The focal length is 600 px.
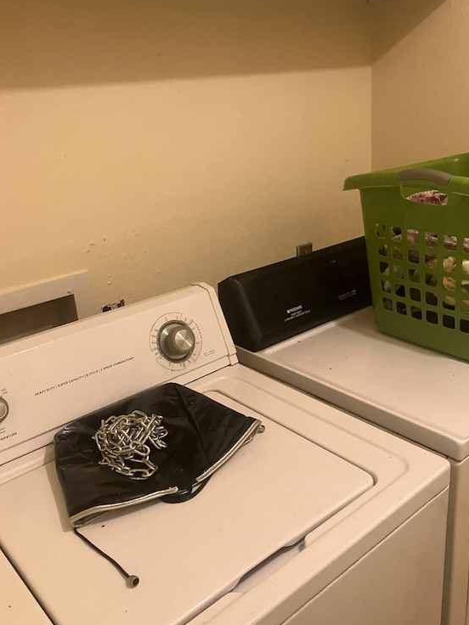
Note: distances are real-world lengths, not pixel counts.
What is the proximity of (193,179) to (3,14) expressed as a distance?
47cm

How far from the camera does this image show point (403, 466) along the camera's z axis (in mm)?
820

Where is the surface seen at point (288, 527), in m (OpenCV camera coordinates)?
(0.06, 0.26, 0.72)

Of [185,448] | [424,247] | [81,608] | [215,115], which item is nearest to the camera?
[81,608]

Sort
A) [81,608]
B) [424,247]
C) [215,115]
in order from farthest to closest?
[215,115], [424,247], [81,608]

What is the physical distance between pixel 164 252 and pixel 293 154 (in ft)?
1.39

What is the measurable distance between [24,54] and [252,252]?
65cm

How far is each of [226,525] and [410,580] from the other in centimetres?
29

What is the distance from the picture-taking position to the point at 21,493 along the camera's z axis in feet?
2.74

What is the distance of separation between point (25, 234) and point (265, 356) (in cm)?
50

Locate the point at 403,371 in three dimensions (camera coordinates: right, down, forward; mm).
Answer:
(300, 105, 1058)

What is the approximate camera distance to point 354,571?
0.71 meters

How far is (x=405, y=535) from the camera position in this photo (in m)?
0.78

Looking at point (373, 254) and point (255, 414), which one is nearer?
point (255, 414)

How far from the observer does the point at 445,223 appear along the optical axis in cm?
102

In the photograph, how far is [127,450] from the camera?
2.75 ft

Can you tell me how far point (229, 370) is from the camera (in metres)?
1.12

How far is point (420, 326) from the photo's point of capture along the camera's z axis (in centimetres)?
113

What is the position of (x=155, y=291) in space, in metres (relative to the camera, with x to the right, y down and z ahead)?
(-0.17, -0.05, 1.30)

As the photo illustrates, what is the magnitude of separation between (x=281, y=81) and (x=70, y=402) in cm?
88

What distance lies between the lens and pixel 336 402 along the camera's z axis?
1.01m

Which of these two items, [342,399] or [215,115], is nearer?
[342,399]

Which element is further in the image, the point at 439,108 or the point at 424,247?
the point at 439,108
